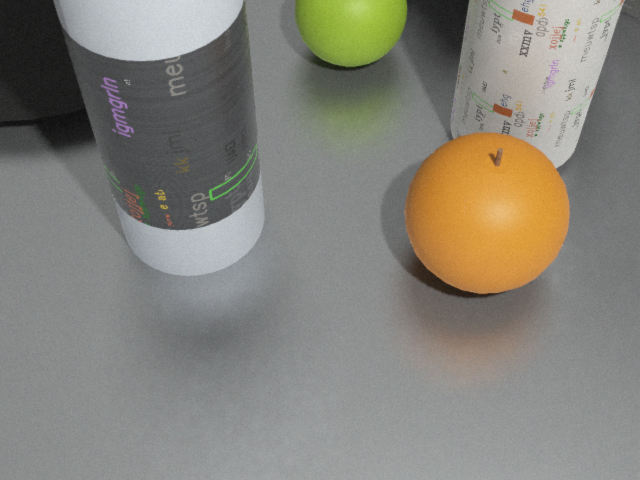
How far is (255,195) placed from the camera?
46.3cm

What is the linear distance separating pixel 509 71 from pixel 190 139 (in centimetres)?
16.1

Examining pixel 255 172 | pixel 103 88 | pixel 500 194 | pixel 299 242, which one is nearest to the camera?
pixel 103 88

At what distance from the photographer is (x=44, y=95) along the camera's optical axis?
53.6cm

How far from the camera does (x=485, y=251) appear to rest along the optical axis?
420 mm

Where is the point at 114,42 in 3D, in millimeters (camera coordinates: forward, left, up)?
(349, 77, 74)

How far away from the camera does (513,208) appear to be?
416mm

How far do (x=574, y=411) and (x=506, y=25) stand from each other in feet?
0.599

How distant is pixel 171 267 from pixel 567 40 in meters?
0.222

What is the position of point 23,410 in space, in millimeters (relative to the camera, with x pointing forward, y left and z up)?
(434, 139, -80)

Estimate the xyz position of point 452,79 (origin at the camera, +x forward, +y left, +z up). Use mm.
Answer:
(559, -80, 97)

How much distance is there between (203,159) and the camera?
1.341 ft

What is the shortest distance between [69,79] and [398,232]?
0.712 feet

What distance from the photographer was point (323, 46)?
1.754 ft

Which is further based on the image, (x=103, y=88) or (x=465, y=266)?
(x=465, y=266)

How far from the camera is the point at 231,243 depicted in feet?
1.534

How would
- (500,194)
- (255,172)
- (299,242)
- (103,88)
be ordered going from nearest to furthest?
(103,88) < (500,194) < (255,172) < (299,242)

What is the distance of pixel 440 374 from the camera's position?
1.456 feet

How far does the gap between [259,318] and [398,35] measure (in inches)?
7.61

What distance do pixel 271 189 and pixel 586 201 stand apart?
17.2 centimetres

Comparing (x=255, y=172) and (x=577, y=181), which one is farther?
(x=577, y=181)

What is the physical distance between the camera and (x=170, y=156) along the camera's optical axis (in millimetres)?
401
